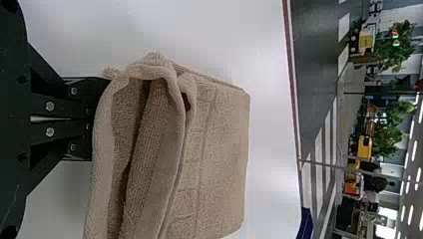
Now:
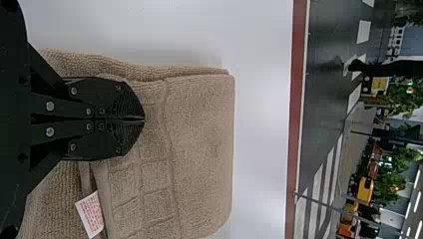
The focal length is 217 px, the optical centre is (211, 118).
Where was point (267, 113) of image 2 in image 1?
[267, 55]
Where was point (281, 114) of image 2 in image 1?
[280, 58]
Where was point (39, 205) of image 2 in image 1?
hidden
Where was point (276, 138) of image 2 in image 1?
[279, 84]
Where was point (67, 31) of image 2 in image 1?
out of view
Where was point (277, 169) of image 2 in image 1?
[284, 116]
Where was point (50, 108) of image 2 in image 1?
on the gripper
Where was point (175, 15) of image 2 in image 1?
out of view
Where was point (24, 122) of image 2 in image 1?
on the gripper
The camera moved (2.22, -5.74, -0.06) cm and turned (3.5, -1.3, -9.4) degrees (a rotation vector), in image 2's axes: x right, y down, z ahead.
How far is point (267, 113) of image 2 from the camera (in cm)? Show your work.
Same point in image 1: (267, 55)
Lens distortion: small
Without the rotation = (267, 55) rotated by (-3.5, 1.3, 9.4) degrees = (280, 79)
Disparity in y = 79 - 113 = -34 px
Pixels from centre = 79 - 118 = -39 px
Depth = (focal length × move down - pixels from centre × move ahead) / disparity = (217 × (-5.74) - (-39) × (-0.06)) / (-34) = (-1245.58 - 2.34) / (-34) = -1247.92 / (-34) = 36.7 cm
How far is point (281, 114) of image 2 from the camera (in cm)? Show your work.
Same point in image 1: (280, 58)
Lens distortion: small
Without the rotation = (280, 58) rotated by (-3.5, 1.3, 9.4) degrees = (292, 84)
Disparity in y = 84 - 114 = -30 px
Pixels from centre = 84 - 118 = -34 px
Depth = (focal length × move down - pixels from centre × move ahead) / disparity = (217 × (-5.74) - (-34) × (-0.06)) / (-30) = (-1245.58 - 2.04) / (-30) = -1247.62 / (-30) = 41.6 cm
